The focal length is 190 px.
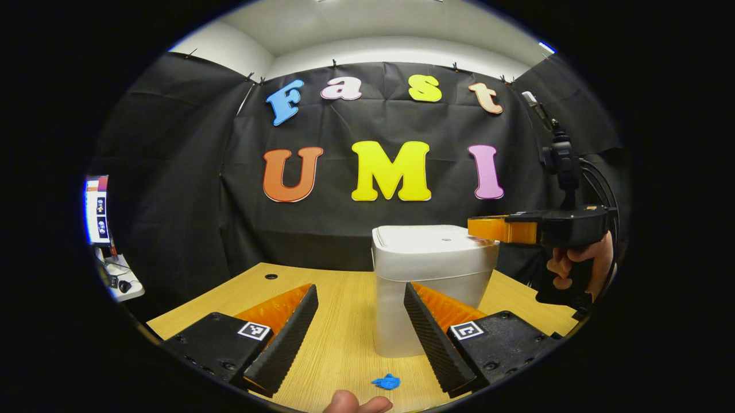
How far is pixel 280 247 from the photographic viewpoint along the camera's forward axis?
0.737m

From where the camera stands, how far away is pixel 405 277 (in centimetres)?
20.3

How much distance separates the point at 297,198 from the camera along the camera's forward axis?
74.8 centimetres

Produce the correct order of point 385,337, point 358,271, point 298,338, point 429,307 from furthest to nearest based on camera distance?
point 358,271
point 385,337
point 429,307
point 298,338

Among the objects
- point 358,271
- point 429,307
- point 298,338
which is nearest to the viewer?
point 298,338

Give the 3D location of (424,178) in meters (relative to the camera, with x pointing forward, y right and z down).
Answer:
(0.723, 0.245, -0.148)

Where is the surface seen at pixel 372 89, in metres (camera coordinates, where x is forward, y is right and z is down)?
(0.756, 0.038, -0.705)

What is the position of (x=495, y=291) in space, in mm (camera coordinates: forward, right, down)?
(436, 431, 307)

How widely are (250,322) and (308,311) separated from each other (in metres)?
0.048

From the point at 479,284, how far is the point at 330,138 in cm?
79.1

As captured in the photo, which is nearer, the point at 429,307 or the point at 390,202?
the point at 429,307

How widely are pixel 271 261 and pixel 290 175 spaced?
460mm

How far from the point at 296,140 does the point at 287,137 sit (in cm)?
5.5

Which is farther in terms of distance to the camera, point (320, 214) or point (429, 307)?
point (320, 214)

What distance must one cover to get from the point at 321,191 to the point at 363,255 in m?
0.345

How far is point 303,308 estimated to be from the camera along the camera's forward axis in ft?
0.334

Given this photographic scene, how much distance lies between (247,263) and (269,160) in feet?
1.921

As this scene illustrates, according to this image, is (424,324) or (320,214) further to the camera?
(320,214)

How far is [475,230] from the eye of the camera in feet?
0.689

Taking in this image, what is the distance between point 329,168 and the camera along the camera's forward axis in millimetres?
744

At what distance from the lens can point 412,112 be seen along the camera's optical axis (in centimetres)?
74.0

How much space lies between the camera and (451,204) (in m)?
0.699

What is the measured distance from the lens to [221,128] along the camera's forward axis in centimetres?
70.0
